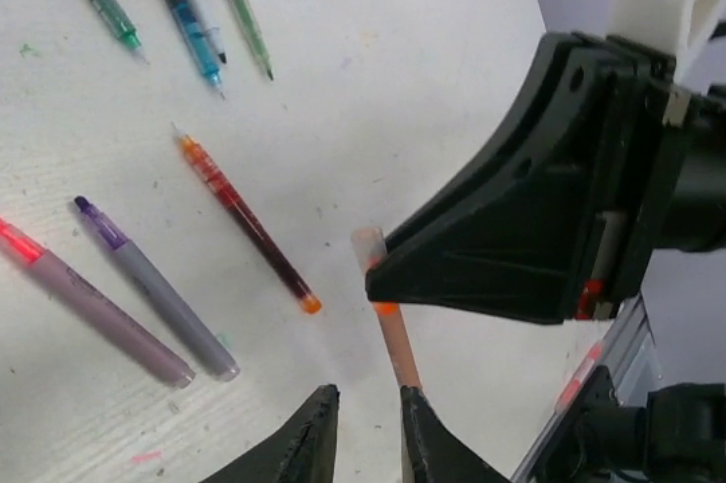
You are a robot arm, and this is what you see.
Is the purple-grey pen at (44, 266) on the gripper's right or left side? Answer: Left
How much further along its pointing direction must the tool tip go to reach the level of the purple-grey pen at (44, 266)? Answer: 6.6 centimetres
